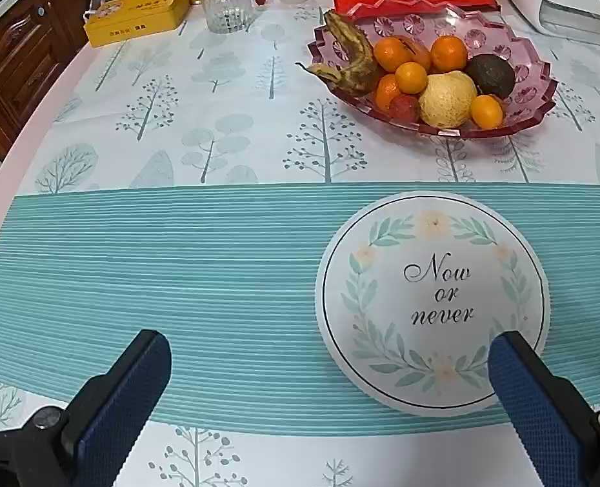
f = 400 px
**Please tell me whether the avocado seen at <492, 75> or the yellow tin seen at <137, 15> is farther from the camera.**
The yellow tin.

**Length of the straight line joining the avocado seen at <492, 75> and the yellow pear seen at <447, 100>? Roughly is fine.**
7 cm.

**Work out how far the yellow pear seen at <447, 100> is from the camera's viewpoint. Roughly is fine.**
35 cm.

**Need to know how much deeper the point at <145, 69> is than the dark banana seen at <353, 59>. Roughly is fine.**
15 cm.

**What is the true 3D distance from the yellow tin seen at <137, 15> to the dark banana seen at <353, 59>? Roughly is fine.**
43 cm.

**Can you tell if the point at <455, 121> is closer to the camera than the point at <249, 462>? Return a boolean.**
False

